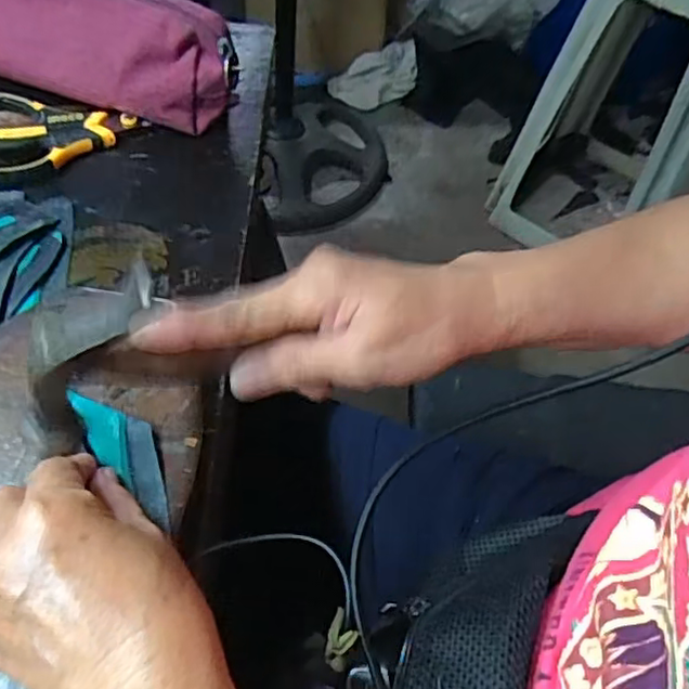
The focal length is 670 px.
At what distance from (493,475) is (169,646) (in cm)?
30.9

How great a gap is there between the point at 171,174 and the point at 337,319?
236 millimetres

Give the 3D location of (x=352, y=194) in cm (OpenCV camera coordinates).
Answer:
(1.1, -33.2, 162.0)

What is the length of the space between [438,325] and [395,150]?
4.768ft

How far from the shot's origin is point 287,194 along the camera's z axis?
5.136ft

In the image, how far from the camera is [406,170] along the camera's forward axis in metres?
1.665

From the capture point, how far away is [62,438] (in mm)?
305

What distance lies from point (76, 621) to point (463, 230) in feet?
5.021

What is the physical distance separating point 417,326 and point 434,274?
0.119 ft

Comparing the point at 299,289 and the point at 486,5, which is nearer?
the point at 299,289

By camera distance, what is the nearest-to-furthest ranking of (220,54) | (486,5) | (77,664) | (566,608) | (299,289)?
(77,664) → (566,608) → (299,289) → (220,54) → (486,5)

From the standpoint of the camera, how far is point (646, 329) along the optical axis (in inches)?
13.42

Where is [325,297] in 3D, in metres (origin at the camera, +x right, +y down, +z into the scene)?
(-0.010, -0.019, 0.303)

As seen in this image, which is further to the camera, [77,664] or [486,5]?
[486,5]

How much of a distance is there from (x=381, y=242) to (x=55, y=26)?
1.147 metres

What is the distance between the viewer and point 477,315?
313mm

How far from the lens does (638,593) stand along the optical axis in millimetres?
239

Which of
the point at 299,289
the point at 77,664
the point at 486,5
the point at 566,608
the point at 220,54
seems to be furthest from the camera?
the point at 486,5

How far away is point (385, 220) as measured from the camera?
160.2 cm

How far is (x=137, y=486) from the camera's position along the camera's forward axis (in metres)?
0.305

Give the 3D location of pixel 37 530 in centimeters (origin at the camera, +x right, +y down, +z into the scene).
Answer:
(-10.3, 6.2, 21.2)

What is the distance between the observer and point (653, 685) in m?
0.214

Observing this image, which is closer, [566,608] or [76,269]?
[566,608]
